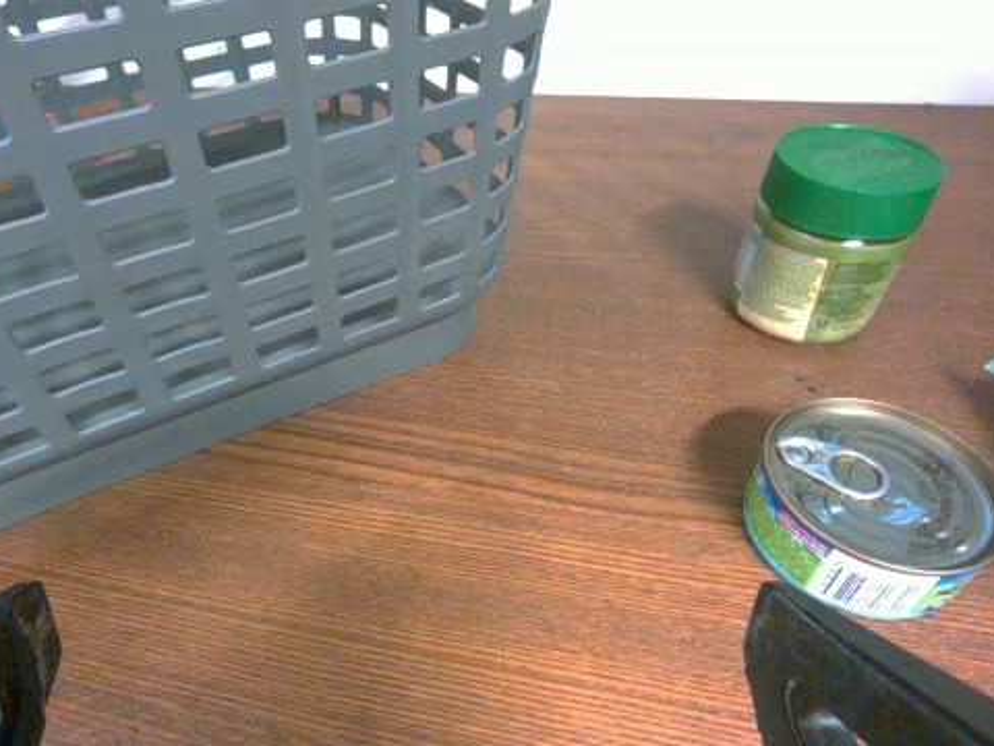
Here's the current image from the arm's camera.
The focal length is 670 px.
1. 9.4 inches forward along the gripper axis — would that still leave it short of the can near 876,508?
no
2. left or right for the can near 876,508
right
